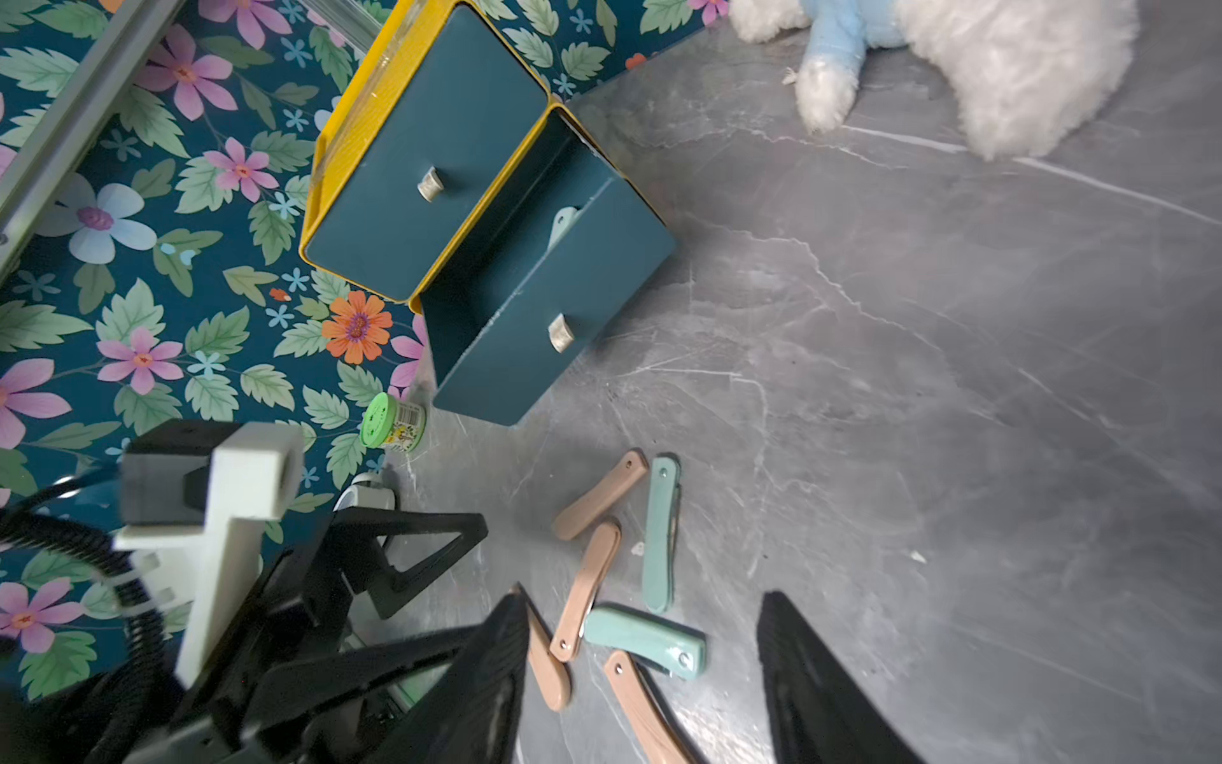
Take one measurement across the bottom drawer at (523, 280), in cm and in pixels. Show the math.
Physical size ~ 18.1 cm
Edges: (437, 377), (618, 174)
Size in pixels = sqrt((618 - 437)**2 + (377 - 174)**2) = 272 px
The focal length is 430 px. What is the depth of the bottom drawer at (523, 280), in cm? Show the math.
Depth = focal length * physical size / size in pixels = 430 * 18.1 / 272 = 28.6 cm
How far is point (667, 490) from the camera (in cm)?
31.4
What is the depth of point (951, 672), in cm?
19.9
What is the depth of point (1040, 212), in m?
0.24
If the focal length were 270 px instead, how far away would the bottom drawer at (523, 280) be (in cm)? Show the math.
Depth = focal length * physical size / size in pixels = 270 * 18.1 / 272 = 18.0 cm
